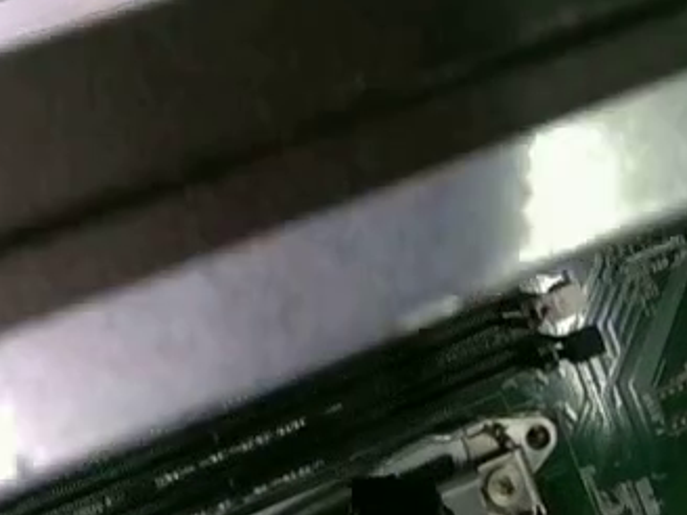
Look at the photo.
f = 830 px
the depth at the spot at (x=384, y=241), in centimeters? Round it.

about 4 cm

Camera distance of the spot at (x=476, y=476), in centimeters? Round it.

about 19 cm

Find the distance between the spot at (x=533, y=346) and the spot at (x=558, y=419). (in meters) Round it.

about 0.02 m

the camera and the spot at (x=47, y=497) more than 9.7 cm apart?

yes

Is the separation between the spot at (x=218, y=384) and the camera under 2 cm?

no

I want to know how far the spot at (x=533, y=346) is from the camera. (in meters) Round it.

about 0.19 m

